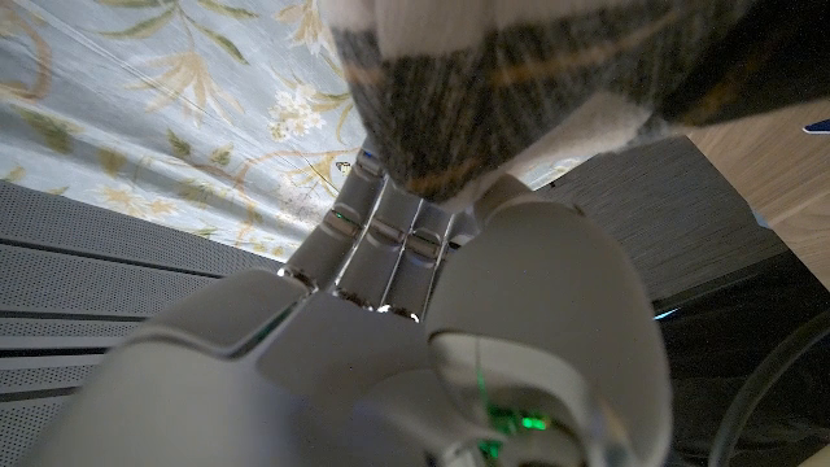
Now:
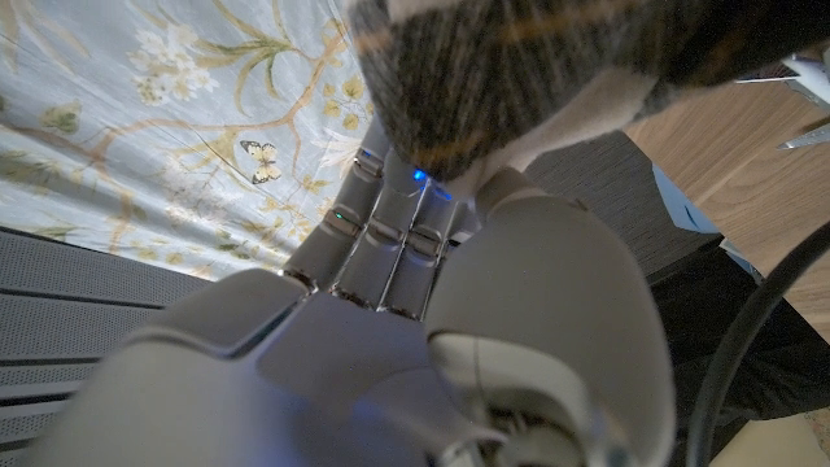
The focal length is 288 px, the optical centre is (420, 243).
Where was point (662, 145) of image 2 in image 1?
[735, 163]
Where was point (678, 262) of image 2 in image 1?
[759, 264]
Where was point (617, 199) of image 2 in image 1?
[689, 191]
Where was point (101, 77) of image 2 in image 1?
[249, 126]
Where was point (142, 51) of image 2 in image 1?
[277, 105]
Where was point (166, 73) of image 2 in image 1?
[290, 118]
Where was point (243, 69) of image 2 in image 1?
[344, 110]
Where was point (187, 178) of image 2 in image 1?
[294, 191]
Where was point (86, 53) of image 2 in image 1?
[242, 111]
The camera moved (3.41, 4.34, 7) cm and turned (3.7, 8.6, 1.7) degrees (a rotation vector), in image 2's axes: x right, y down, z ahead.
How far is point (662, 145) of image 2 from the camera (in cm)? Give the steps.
Same point in image 1: (735, 163)
Lens distortion: small
With the camera's turn undone = (735, 163) rotated by (-3.7, -8.6, -1.7) degrees = (648, 184)
Shift in y = 184 - 145 = 39 px
Pixels from centre = 184 - 243 = -59 px
Depth = (focal length * move down - pixels from centre * move ahead) / shift = (288 * 4.34 - (-59) * 7) / 39 = (1249.92 - (-413)) / 39 = 1662.92 / 39 = 42.6 cm
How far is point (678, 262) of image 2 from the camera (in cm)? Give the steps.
Same point in image 1: (759, 264)
Lens distortion: small
With the camera's turn undone = (759, 264) rotated by (-3.7, -8.6, -1.7) degrees = (673, 270)
Shift in y = 270 - 262 = 8 px, too small to triangulate
Estimated depth ~ 132.2 cm
